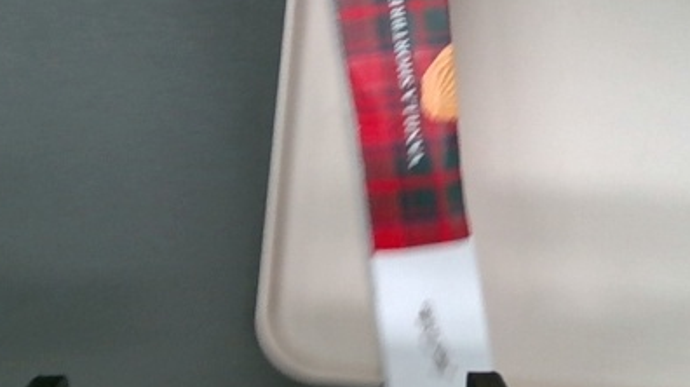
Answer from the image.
Left or right: where is the red box near (412,154) relative to the jaws?
Answer: right
In gripper-forward terms, how far away is the red box near (412,154) from the tips? (Unit: inches)
Answer: 3.4
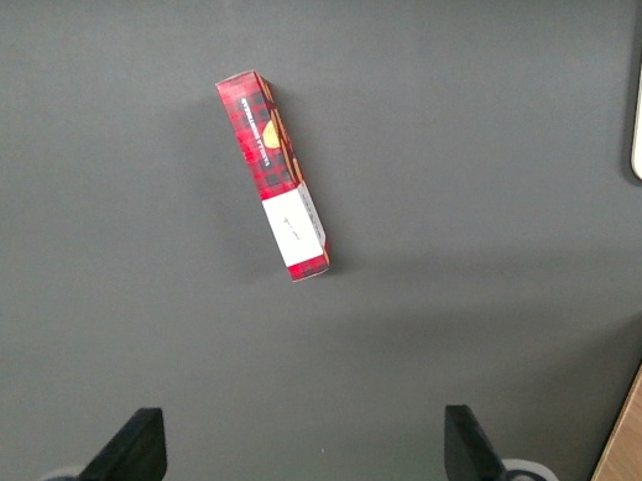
Left or right: where is the red cookie box near (273,174) relative to the jaws?
Answer: left
In gripper-forward terms, how far away is the red cookie box near (273,174) from the tips? (Unit: inches)
Answer: 13.8
